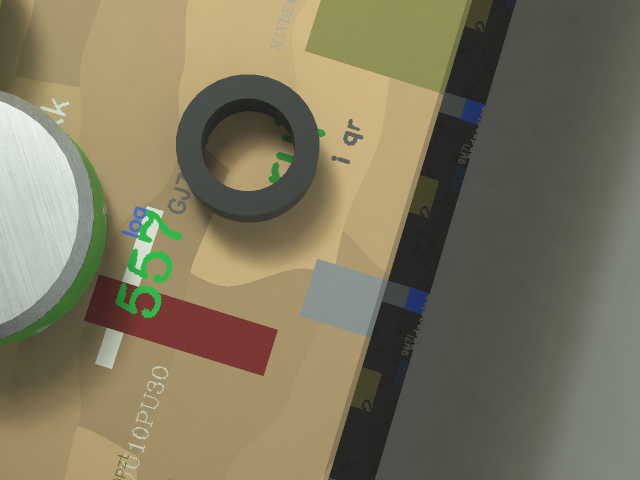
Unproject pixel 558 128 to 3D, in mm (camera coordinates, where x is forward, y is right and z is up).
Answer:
(795, 180, 84)

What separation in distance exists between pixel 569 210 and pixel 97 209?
40.2 cm

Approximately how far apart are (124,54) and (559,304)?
0.343 metres

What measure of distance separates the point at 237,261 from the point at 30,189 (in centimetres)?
7.6

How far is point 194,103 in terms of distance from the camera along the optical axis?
359mm

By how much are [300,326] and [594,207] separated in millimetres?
300

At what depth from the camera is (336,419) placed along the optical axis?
0.368 meters

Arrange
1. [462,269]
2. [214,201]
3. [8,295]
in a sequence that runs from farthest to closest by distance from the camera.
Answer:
[462,269] > [214,201] > [8,295]

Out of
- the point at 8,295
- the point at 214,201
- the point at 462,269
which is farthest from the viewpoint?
the point at 462,269

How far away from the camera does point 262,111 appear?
0.376 meters

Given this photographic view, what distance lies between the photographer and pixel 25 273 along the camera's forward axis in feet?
1.097

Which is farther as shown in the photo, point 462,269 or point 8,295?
point 462,269

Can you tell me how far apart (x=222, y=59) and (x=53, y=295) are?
10.6 cm

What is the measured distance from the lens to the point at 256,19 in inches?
15.04

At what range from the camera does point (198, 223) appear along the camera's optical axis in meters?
0.373

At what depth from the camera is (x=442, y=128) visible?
1.296 metres

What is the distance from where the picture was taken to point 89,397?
1.199 feet

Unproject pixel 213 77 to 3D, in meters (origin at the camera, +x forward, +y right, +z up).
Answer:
(0.379, -0.038, 0.058)

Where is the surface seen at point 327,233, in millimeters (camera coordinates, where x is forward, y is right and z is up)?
(375, 3, 2)

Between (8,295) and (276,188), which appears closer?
(8,295)

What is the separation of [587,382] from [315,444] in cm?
20.5

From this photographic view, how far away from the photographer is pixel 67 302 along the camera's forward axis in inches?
13.79
